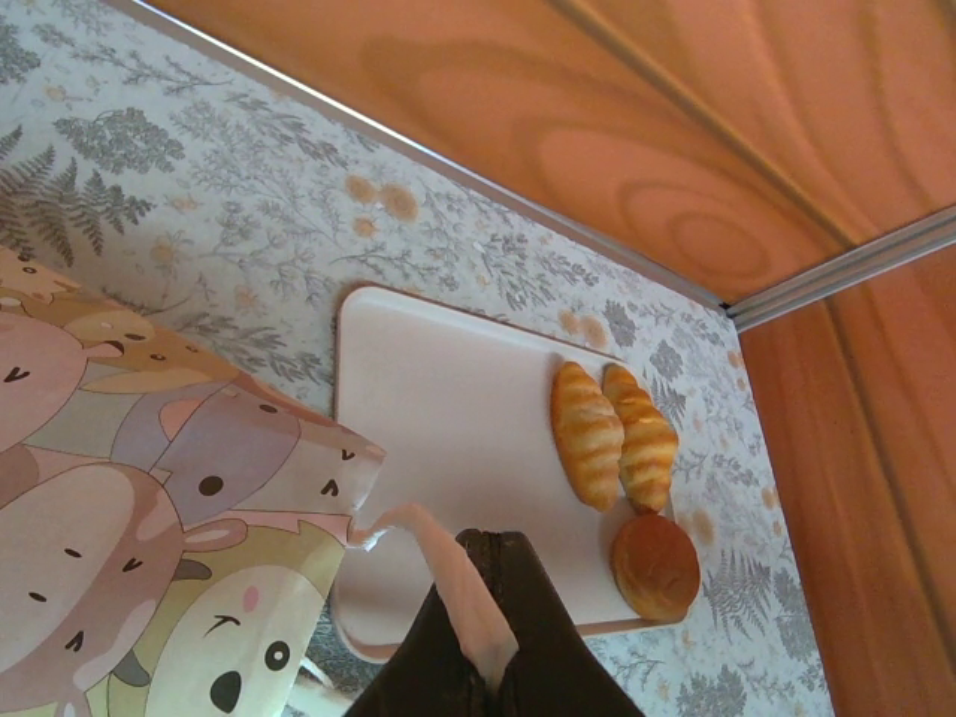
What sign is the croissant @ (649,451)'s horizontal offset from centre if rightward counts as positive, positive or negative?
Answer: Positive
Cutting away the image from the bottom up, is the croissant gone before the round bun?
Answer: No
